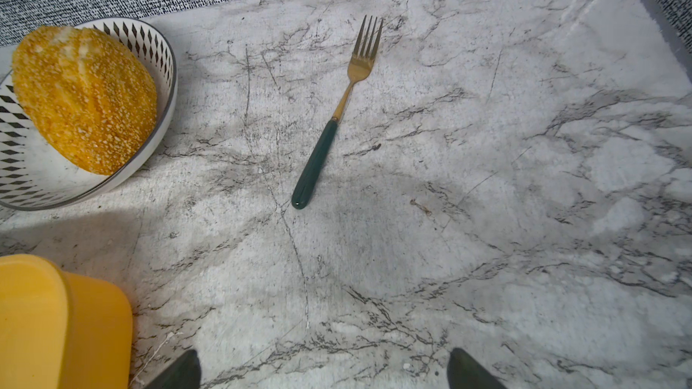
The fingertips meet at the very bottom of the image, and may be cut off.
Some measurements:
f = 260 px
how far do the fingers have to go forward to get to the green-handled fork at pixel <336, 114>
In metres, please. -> Approx. 0.195 m.
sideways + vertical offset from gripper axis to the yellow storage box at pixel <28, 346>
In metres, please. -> It's 0.248 m left and 0.094 m down in the gripper's frame.
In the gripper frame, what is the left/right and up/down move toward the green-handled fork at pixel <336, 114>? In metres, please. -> The in-plane displacement from the gripper axis to the green-handled fork at pixel <336, 114> amounts to 0.009 m right and 0.064 m up.
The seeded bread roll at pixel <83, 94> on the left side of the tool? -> Yes
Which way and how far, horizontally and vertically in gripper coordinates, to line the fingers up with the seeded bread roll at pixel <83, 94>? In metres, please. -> The in-plane displacement from the gripper axis to the seeded bread roll at pixel <83, 94> amounts to 0.194 m left and 0.082 m up.
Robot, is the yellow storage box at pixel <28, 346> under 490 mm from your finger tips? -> Yes
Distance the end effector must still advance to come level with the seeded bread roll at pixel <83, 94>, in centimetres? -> Still 16.0 cm.
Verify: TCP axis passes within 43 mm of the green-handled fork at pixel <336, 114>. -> No
